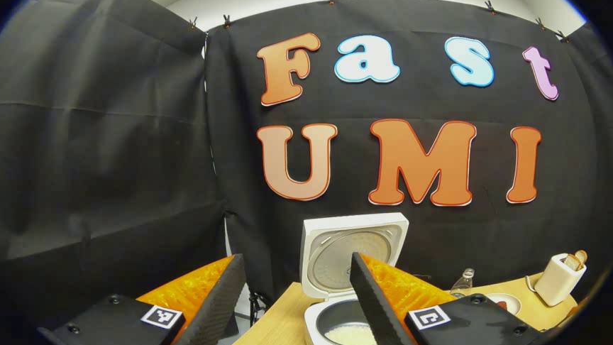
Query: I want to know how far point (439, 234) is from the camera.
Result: Approximately 64.4 cm.
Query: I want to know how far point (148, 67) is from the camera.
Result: Approximately 61.5 cm.
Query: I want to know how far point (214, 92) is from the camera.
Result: Approximately 95.4 cm.
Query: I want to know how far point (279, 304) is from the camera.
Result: Approximately 65.5 cm.
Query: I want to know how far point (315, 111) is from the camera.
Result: Approximately 79.2 cm.
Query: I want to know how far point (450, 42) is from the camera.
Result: Approximately 55.6 cm.
